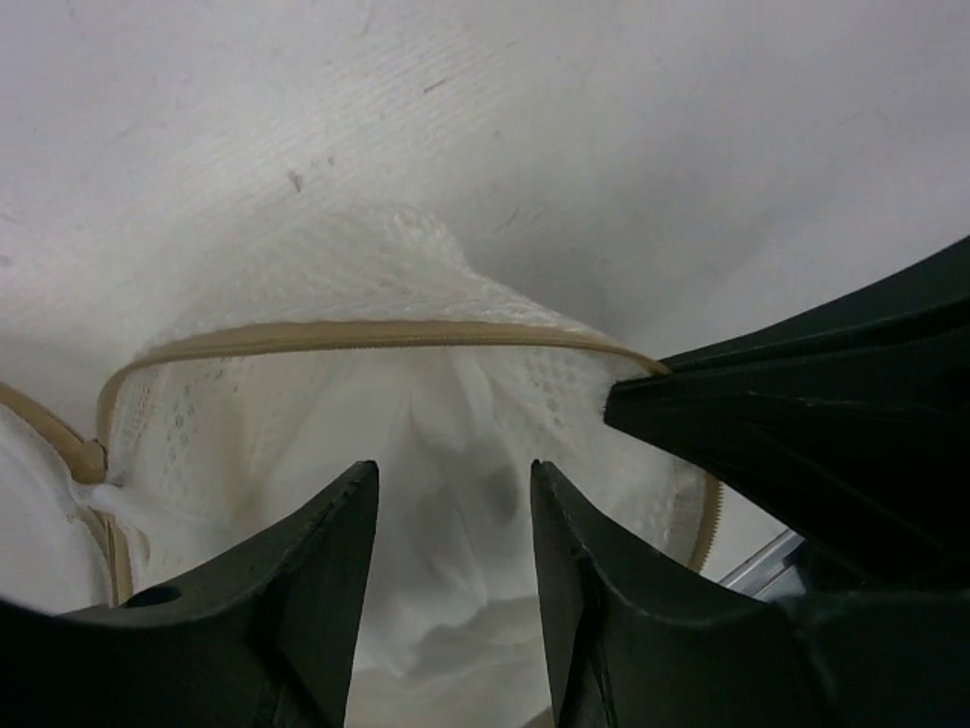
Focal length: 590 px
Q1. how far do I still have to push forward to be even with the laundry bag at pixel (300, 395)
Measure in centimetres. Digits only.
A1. 4.0

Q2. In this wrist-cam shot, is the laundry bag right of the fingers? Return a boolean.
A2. false

